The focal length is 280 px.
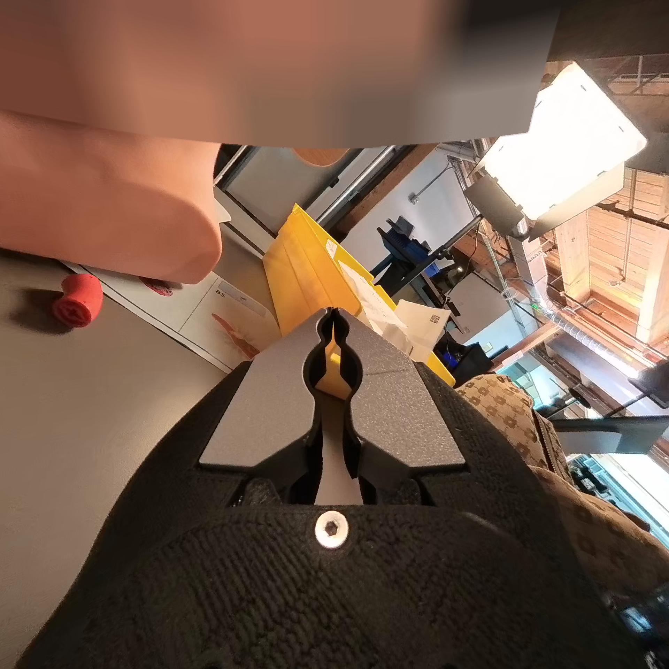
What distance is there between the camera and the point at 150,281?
0.679ft

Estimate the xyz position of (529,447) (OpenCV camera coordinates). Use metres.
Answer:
(0.236, 0.137, 0.340)

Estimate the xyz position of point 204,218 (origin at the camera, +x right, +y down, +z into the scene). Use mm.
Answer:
(-85, -75, 182)

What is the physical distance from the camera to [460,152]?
11.324ft

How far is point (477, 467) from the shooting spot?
0.064 metres

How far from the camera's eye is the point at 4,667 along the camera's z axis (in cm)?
6.9

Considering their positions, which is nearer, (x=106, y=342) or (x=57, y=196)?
(x=57, y=196)

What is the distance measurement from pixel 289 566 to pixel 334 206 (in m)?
4.628

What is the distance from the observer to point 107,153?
13.4 cm

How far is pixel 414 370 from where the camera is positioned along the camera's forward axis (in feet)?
0.302

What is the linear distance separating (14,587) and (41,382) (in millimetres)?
70

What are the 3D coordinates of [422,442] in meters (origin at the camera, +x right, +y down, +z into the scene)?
(0.022, 0.027, 0.069)

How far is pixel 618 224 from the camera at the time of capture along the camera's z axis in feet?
11.947

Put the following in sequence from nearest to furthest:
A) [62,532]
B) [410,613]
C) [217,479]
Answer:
[410,613]
[217,479]
[62,532]

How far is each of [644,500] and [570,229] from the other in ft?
13.058

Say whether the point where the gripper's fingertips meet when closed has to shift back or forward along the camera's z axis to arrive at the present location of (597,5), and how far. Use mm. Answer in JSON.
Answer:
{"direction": "forward", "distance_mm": 1755}

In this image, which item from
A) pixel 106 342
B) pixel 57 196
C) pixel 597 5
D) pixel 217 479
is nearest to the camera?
pixel 217 479

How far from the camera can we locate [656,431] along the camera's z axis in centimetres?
60.2

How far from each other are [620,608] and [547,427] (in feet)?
0.608

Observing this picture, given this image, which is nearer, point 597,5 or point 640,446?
point 640,446

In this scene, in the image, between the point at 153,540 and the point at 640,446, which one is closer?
the point at 153,540

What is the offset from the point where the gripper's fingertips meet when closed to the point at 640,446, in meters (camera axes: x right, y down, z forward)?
(0.764, 0.292, 0.548)

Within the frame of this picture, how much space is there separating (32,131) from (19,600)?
0.555 ft

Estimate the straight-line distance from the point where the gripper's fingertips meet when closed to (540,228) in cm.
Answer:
80.6

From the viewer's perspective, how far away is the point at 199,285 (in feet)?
0.837

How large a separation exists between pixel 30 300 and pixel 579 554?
1.471 feet

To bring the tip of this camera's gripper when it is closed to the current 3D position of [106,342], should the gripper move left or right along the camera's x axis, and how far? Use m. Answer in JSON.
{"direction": "left", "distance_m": 0.120}
